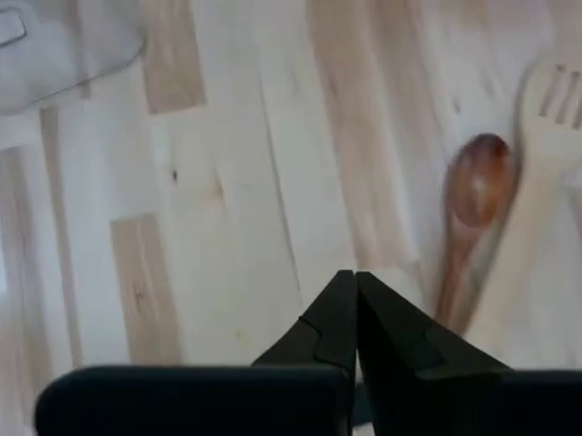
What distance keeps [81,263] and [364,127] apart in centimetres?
23.5

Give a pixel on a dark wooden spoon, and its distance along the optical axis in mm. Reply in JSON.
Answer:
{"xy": [474, 195], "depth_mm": 259}

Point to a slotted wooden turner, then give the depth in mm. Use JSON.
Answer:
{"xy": [551, 115], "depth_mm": 270}

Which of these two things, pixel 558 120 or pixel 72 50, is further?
pixel 72 50

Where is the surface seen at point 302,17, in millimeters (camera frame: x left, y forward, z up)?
(-9, 302, 153)

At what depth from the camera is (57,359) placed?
0.304 meters

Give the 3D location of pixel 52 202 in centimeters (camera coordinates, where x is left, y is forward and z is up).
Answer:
(18.2, 31.6, 1.2)

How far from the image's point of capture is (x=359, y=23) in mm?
295

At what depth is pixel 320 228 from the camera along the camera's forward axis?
11.27 inches

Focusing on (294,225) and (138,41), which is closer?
(294,225)

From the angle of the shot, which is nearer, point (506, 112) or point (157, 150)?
point (506, 112)

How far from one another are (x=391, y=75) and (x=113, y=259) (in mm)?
249

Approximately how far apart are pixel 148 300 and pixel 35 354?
0.095 m

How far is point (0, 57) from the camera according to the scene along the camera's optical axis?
0.333 metres

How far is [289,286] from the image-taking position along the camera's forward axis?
0.937 feet

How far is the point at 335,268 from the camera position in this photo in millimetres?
282

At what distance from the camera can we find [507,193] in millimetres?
266

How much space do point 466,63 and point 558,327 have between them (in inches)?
7.82

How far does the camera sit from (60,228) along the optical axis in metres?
0.313
